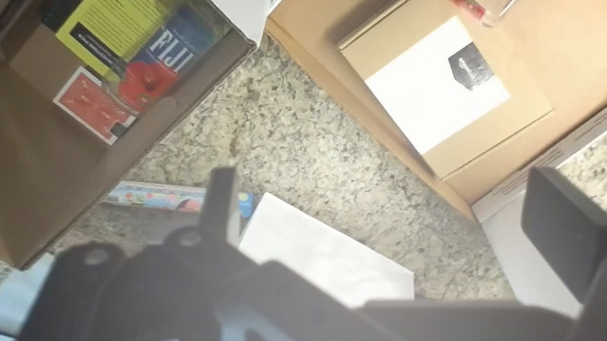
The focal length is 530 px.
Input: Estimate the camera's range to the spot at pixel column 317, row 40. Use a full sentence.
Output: In this image, the depth of the spot at pixel column 317, row 40 is roughly 63.4 centimeters.
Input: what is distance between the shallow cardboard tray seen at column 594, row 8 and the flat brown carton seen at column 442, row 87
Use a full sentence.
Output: As the crow flies, the shallow cardboard tray seen at column 594, row 8 to the flat brown carton seen at column 442, row 87 is 19.3 centimeters.
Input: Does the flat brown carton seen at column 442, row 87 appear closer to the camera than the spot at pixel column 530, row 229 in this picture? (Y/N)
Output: N.
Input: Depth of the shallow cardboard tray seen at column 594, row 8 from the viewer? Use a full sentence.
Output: In camera coordinates, the shallow cardboard tray seen at column 594, row 8 has a depth of 61.6 centimeters.
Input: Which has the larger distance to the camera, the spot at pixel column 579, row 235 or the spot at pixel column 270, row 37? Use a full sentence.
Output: For the spot at pixel column 579, row 235 versus the spot at pixel column 270, row 37, the deeper object is the spot at pixel column 270, row 37.
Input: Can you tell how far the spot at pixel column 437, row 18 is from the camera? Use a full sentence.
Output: The range from the camera to the spot at pixel column 437, row 18 is 59.7 centimeters.
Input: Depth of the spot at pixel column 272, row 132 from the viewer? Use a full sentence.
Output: Measured from the camera, the spot at pixel column 272, row 132 is 70.0 centimeters away.
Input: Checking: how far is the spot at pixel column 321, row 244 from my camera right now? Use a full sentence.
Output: The photo places the spot at pixel column 321, row 244 at a depth of 67.7 centimeters.
